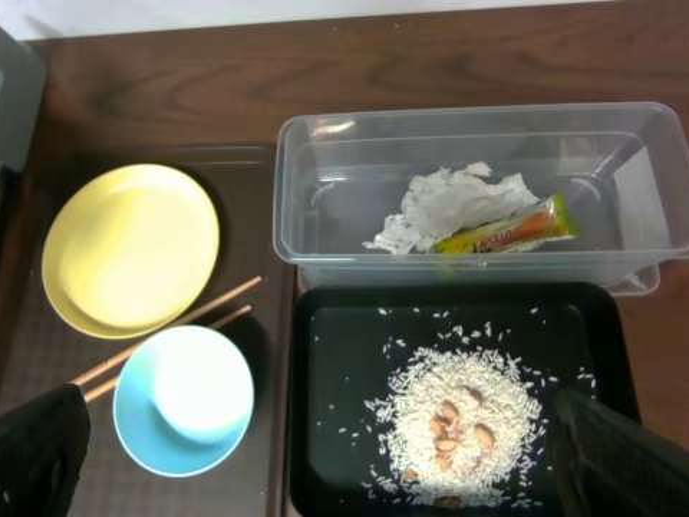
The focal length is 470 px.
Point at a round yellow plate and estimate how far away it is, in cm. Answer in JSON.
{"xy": [129, 257], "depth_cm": 48.4}
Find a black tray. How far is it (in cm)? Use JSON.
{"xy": [342, 366], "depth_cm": 42.3}
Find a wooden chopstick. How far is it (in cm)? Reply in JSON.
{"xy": [234, 315], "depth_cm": 45.0}
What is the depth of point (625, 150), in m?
0.408
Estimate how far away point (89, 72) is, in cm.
58.2
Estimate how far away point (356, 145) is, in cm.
42.7
